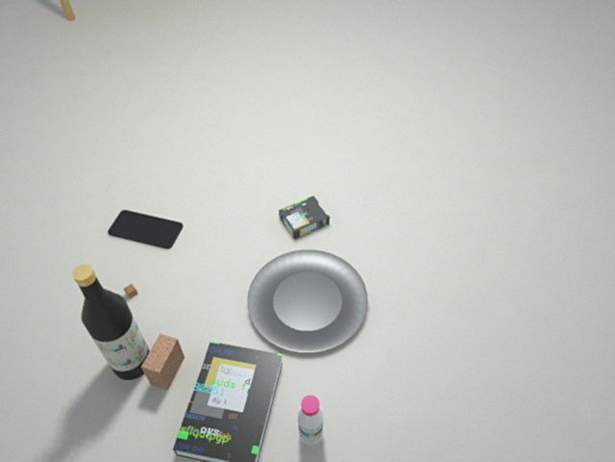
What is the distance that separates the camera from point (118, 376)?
107.3 cm

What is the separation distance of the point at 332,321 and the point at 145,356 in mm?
364

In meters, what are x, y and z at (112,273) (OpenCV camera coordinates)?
(-0.420, 0.092, 1.230)

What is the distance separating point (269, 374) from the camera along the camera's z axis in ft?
3.43

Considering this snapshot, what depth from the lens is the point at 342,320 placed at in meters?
1.14

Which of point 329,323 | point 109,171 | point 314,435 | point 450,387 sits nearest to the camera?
point 314,435

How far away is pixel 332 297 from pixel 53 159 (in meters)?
0.82

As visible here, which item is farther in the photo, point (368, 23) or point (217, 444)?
point (368, 23)

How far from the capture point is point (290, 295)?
1.19m

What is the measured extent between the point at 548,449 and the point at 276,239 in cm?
67.5

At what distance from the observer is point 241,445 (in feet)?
3.17

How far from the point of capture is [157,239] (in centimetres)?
127.8

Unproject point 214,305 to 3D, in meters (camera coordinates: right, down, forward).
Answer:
(-0.192, 0.154, 1.176)

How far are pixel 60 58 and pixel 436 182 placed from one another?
1.20m

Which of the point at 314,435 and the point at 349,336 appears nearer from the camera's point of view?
the point at 314,435

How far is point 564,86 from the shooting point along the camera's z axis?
1622mm

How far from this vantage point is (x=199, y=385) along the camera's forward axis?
40.74 inches
